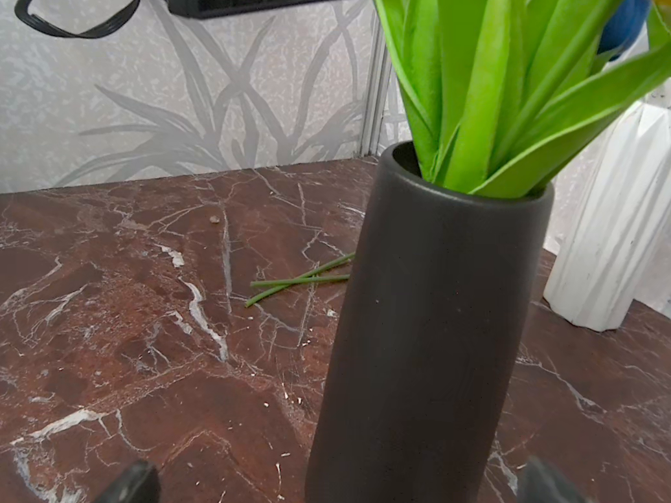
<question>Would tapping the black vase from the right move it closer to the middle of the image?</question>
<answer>yes</answer>
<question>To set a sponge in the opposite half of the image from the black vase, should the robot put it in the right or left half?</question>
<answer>left</answer>
